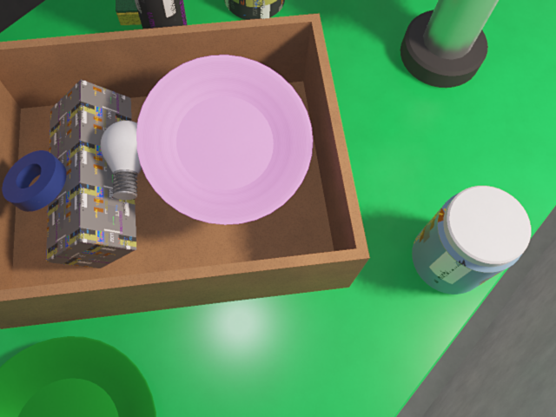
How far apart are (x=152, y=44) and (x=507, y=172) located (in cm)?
47.1

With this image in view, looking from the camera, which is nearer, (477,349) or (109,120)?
(109,120)

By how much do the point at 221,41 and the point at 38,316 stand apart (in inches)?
14.68

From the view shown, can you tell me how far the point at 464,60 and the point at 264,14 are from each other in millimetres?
280

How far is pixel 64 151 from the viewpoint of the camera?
597 millimetres

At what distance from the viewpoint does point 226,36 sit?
2.057 ft

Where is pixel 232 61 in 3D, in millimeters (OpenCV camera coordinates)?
(-51, -164, 595)

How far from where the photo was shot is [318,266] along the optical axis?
52.4 centimetres

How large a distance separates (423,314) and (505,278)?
99.4cm

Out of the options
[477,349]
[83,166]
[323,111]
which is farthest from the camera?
[477,349]

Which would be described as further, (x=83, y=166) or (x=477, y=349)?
(x=477, y=349)

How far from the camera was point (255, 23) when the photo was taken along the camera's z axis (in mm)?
621

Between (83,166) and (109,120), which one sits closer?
(83,166)

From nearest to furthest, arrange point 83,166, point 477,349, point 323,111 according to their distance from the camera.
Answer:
point 83,166
point 323,111
point 477,349

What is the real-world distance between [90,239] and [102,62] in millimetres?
230

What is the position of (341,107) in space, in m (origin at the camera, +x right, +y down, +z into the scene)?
(0.086, -0.136, 0.724)

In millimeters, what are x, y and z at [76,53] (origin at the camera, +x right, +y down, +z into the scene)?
(-234, -181, 618)

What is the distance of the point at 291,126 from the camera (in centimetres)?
59.8

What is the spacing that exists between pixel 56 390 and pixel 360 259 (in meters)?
0.355

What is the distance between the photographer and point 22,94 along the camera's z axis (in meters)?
0.673

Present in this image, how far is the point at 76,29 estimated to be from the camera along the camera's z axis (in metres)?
0.755

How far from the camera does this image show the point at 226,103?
60.2 cm

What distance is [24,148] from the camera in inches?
26.73
